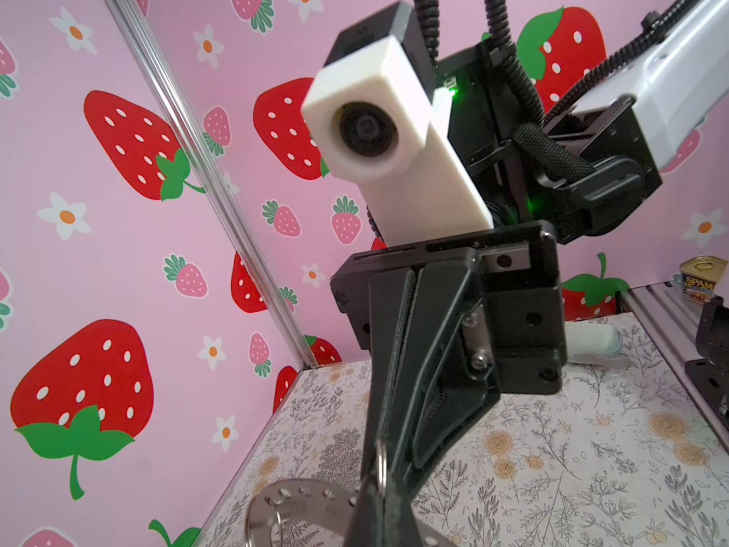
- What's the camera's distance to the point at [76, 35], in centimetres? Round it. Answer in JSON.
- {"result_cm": 63}
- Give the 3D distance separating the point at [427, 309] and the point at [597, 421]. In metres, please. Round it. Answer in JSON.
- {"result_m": 0.46}
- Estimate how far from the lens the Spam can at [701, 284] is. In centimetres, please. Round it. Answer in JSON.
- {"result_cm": 52}
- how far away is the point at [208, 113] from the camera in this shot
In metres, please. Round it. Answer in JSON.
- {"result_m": 0.74}
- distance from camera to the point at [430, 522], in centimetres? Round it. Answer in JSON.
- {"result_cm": 42}
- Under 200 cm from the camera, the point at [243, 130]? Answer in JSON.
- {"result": true}
